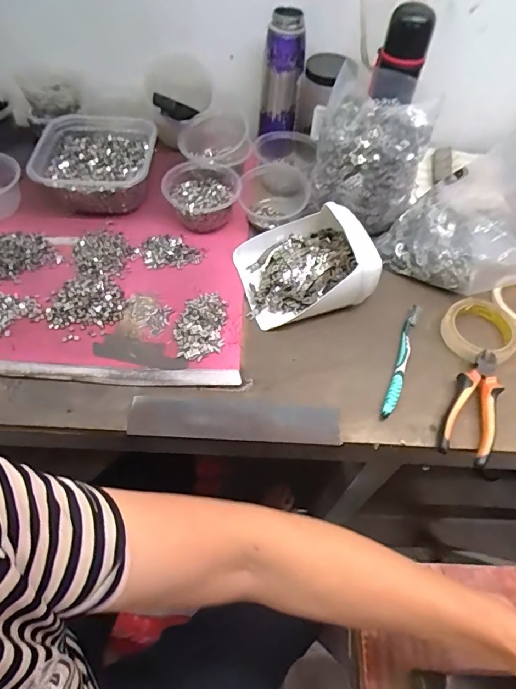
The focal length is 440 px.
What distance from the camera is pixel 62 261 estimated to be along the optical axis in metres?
0.628

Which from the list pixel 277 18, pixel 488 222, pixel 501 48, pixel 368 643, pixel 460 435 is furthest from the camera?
pixel 501 48

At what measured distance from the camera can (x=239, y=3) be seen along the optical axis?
70.8 centimetres

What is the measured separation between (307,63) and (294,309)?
1.385 feet

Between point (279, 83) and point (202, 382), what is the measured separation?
512 mm

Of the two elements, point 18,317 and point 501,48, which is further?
point 501,48

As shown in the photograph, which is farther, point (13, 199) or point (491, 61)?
point (491, 61)

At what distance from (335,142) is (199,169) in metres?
0.215

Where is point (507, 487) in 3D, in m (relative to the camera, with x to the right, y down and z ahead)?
(0.681, 0.389, 1.189)

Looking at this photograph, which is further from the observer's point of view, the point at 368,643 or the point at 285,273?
the point at 285,273

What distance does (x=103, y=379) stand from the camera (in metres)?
0.535

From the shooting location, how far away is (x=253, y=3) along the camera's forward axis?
726mm

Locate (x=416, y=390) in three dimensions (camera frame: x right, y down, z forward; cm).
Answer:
(20.0, 5.8, 54.8)

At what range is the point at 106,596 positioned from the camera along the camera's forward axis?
0.856 ft

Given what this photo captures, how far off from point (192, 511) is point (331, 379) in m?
0.288

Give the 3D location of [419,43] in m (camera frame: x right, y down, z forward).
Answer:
(0.228, -0.425, 0.615)

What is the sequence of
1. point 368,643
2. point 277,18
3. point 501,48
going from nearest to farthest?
point 368,643, point 277,18, point 501,48

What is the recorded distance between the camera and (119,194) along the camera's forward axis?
645mm

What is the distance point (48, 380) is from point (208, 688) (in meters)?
0.397

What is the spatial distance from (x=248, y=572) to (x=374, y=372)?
1.023ft

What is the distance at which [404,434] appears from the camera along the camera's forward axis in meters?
0.521

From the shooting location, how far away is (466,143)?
2.744 feet

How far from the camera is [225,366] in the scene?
0.547 meters
